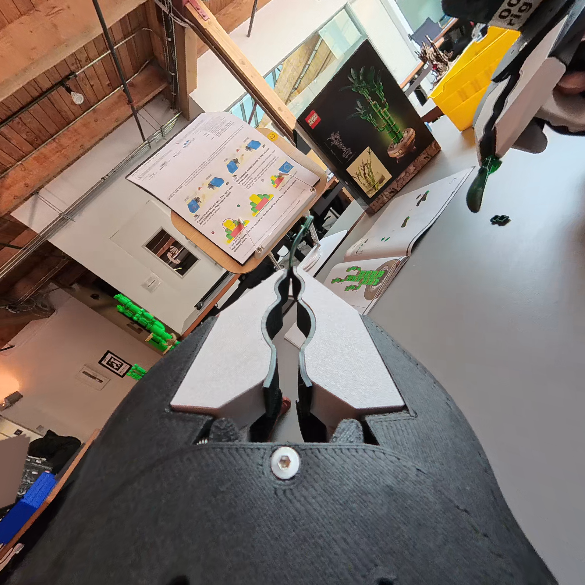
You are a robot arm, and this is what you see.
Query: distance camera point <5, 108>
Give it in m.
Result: 2.538 m
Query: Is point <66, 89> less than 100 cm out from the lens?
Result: no
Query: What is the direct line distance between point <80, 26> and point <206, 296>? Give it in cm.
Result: 277.8 cm
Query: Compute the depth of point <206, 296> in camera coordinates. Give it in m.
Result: 2.223 m
